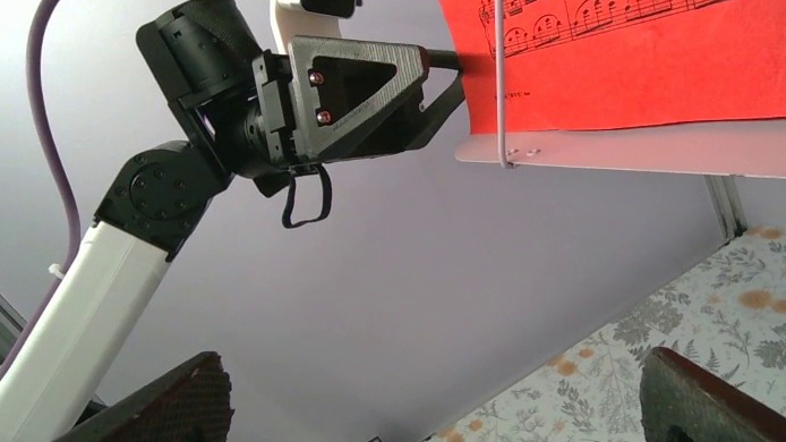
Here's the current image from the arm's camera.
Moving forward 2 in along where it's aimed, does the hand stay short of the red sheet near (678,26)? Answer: yes
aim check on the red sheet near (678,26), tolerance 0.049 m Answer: no
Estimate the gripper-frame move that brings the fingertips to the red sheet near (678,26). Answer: 3.0 in to the right, 2.3 in up and 3.7 in forward
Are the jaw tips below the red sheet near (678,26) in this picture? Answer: yes
